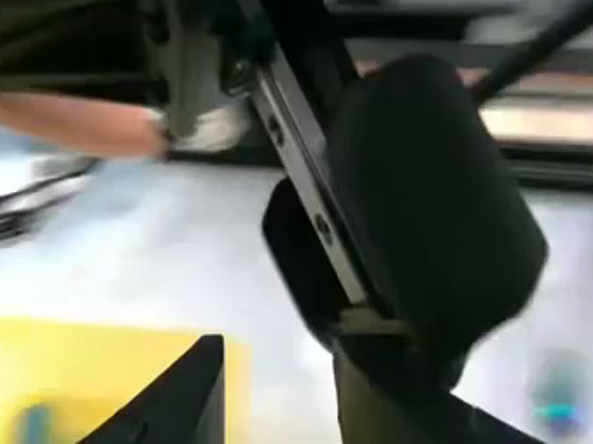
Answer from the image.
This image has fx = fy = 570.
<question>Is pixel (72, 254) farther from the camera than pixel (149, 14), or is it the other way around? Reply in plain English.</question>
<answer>Of the two, pixel (72, 254) and pixel (149, 14), the farther is pixel (72, 254).</answer>
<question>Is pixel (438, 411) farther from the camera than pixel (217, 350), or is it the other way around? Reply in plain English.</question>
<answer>Of the two, pixel (438, 411) and pixel (217, 350), the farther is pixel (217, 350).</answer>
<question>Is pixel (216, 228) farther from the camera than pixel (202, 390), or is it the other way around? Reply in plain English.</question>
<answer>Of the two, pixel (216, 228) and pixel (202, 390), the farther is pixel (216, 228).</answer>
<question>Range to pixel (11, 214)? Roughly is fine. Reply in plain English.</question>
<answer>Pixel (11, 214) has a depth from the camera of 54 centimetres.</answer>
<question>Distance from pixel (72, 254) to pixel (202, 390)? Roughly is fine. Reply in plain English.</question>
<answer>Between pixel (202, 390) and pixel (72, 254), the distance is 46 centimetres.</answer>
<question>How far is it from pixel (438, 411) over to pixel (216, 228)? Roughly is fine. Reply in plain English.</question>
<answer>The Euclidean distance from pixel (438, 411) to pixel (216, 228) measures 46 centimetres.</answer>
